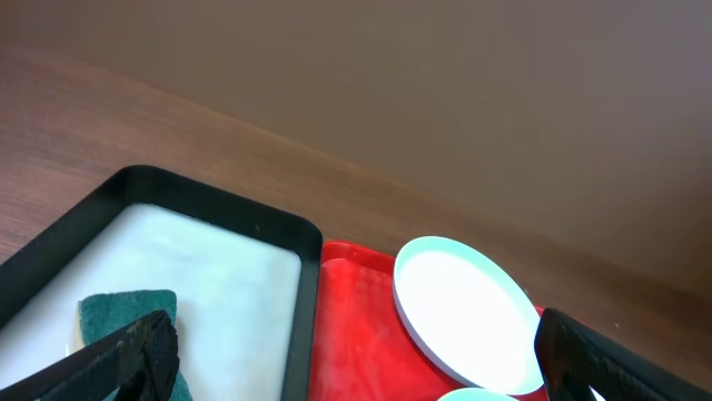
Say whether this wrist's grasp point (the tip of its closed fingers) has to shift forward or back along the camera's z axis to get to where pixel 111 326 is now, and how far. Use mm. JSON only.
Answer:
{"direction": "forward", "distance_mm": 115}

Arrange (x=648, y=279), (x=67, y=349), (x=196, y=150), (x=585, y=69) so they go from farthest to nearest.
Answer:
(x=648, y=279) > (x=585, y=69) > (x=196, y=150) > (x=67, y=349)

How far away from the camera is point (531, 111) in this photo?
58.4 centimetres

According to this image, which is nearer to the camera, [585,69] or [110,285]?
[110,285]

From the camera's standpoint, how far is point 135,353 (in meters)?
0.079

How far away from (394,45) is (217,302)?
1.404 feet

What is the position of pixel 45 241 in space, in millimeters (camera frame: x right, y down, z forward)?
(-200, 25, 228)

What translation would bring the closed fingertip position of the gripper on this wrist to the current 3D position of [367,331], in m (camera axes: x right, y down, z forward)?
(0.011, 0.085, 0.234)

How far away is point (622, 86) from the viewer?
1.850 feet

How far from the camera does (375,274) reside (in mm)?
399

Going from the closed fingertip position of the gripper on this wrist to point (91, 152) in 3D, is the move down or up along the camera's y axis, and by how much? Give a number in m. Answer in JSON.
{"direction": "up", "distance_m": 0.086}

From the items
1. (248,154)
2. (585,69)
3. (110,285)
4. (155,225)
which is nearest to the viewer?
(110,285)

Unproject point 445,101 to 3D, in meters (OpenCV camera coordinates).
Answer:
(0.141, -0.158, 0.574)

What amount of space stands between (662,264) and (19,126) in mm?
1088

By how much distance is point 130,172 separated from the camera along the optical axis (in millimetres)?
319

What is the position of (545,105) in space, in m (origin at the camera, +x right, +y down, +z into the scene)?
(0.304, -0.155, 0.578)

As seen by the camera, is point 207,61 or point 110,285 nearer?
point 110,285

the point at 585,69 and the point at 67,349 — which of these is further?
the point at 585,69

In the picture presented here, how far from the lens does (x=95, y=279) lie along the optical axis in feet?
0.848

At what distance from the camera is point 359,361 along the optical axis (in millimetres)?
299

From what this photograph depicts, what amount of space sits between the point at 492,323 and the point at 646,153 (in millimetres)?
474

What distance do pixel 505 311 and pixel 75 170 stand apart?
47.7cm

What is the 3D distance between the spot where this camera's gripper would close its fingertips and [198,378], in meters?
0.191

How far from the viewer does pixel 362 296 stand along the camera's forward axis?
36.2 cm

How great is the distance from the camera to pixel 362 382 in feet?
0.930

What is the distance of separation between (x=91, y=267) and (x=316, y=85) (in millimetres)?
396

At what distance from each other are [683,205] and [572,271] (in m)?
0.268
